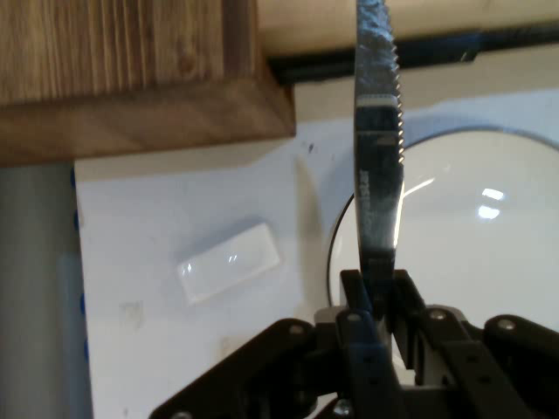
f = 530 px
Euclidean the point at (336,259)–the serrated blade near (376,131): 19.1 cm
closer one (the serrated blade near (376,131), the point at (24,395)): the serrated blade near (376,131)
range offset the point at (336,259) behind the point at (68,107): 5.7 cm
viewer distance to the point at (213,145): 39.1 cm
